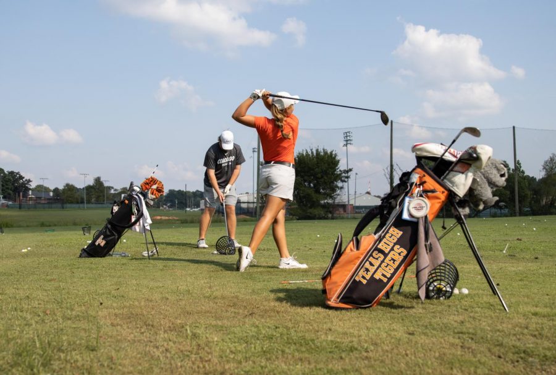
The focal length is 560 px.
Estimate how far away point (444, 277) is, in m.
4.363
